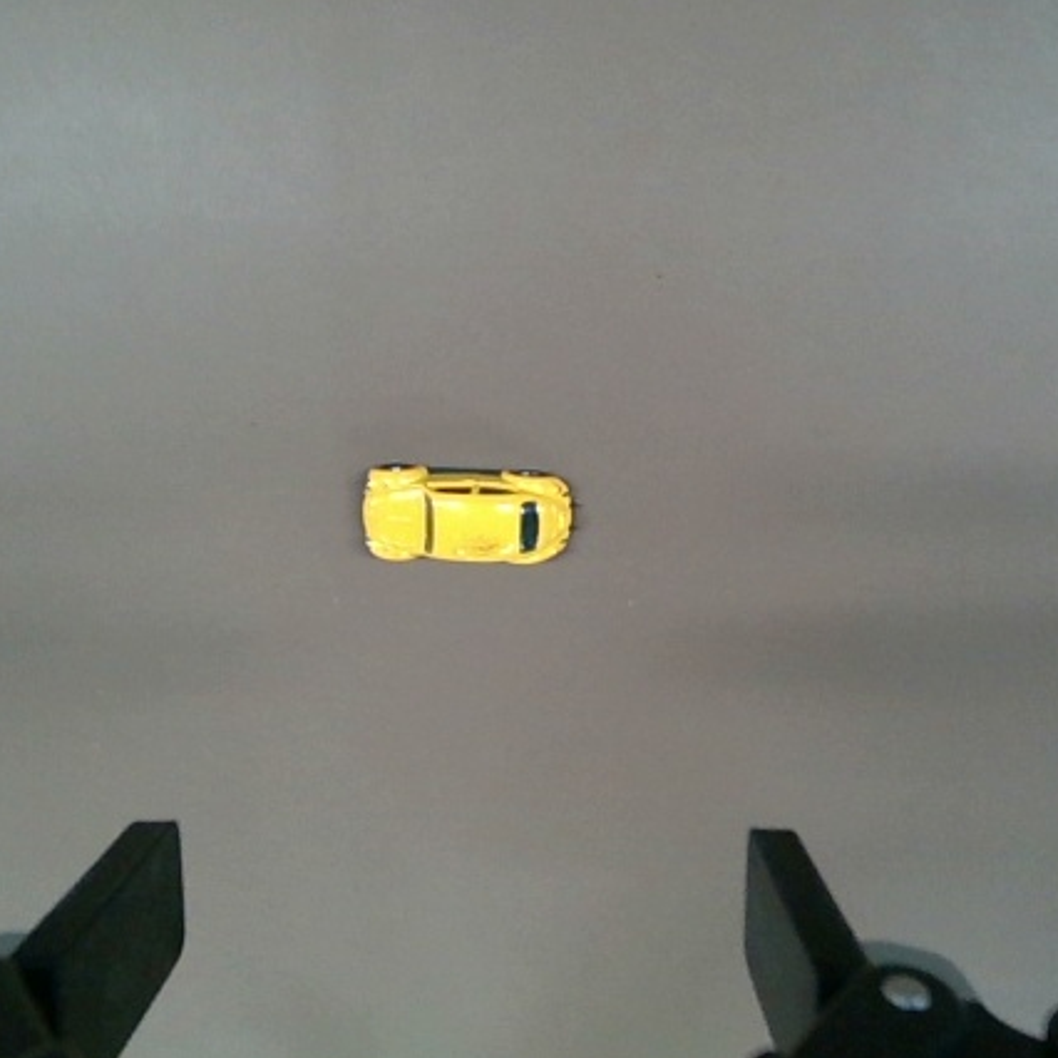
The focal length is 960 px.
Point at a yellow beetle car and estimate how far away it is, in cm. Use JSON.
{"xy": [465, 515], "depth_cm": 46.7}
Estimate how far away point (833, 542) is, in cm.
49.9
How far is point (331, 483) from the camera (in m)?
0.503
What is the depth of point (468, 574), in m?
0.512
